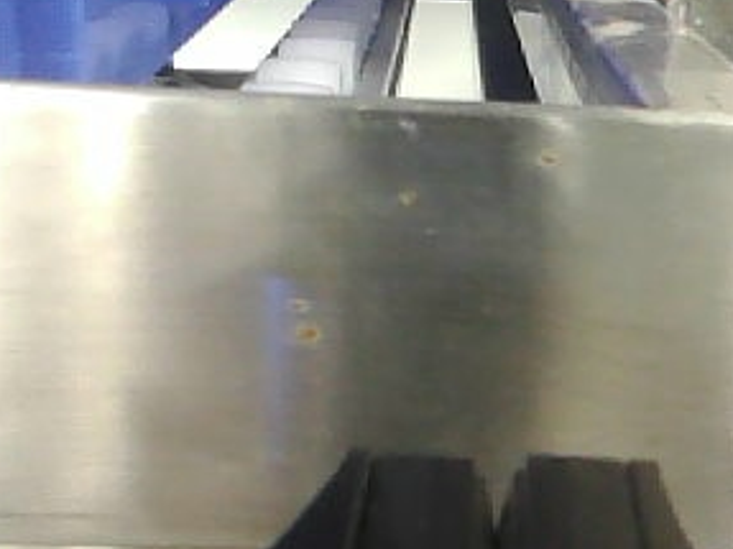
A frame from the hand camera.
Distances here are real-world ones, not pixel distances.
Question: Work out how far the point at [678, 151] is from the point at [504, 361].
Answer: about 4.0 centimeters

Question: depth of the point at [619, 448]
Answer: about 18.4 centimeters

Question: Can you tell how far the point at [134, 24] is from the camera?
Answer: about 26.8 centimeters

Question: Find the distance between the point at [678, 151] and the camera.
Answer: about 18.0 centimeters

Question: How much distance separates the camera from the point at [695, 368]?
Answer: about 18.7 centimeters

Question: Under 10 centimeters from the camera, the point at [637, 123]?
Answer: nope

